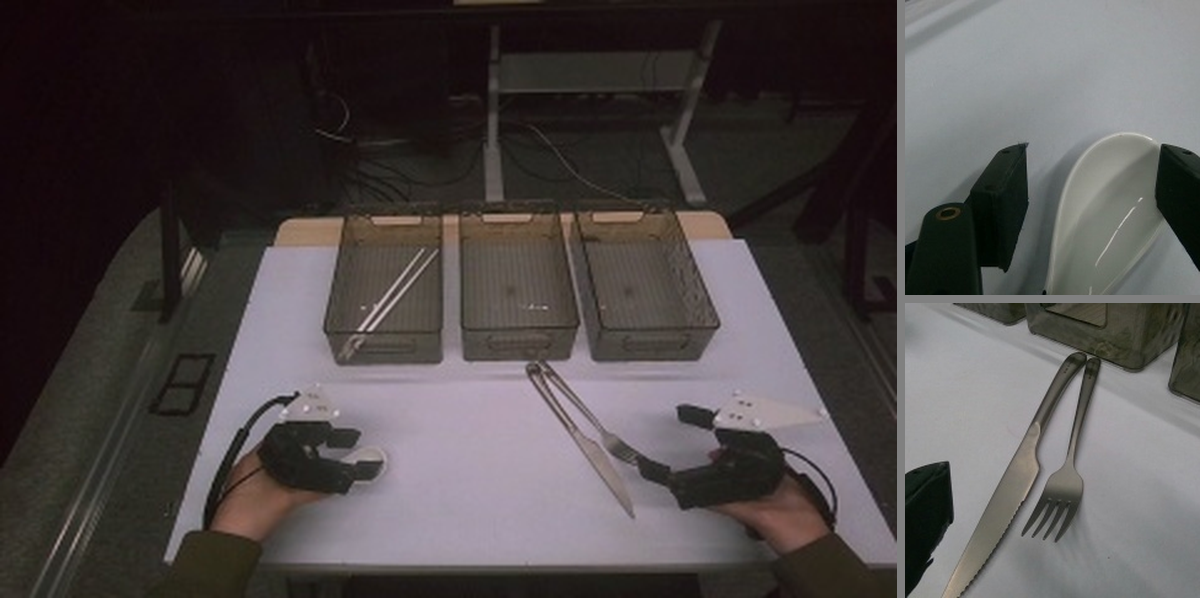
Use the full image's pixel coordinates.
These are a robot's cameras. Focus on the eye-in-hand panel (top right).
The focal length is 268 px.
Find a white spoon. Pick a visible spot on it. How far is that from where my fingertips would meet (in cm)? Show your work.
Where the fingertips would meet: pixel (1092, 165), depth ~ 11.4 cm
White spoon: pixel (1104, 215), depth ~ 9.9 cm
Forward = object depth - fingertip depth = 9.9 - 11.4 = -1.5 cm
Right of the fingertips ~ 0.3 cm
Down from the fingertips ~ 1.8 cm
Total distance = sqrt(forward**2 + right**2 + down**2) = sqrt((-1.5)**2 + 0.3**2 + 1.8**2) = 2.4 cm
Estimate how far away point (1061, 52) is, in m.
0.150
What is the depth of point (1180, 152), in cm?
8.9
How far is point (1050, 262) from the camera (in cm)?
9.1
